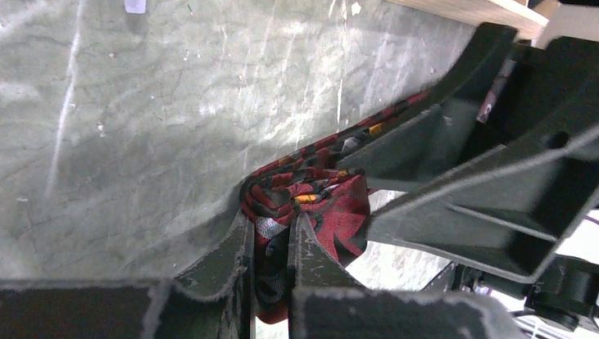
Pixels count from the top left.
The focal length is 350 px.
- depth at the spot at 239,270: 83 mm.
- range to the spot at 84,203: 112 mm.
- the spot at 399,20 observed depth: 224 mm.
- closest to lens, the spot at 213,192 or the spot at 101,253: The spot at 101,253.
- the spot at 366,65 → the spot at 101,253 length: 167 mm.
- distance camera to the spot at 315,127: 188 mm.
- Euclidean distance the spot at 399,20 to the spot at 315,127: 97 mm.
